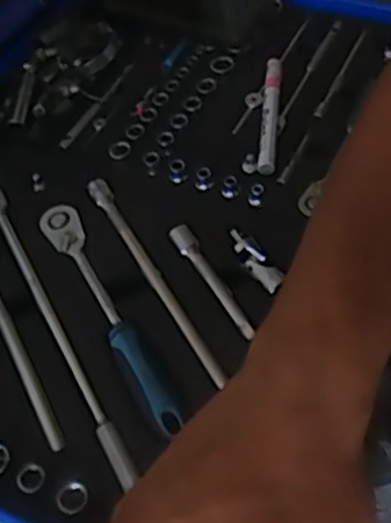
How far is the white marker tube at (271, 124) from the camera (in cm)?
64.5
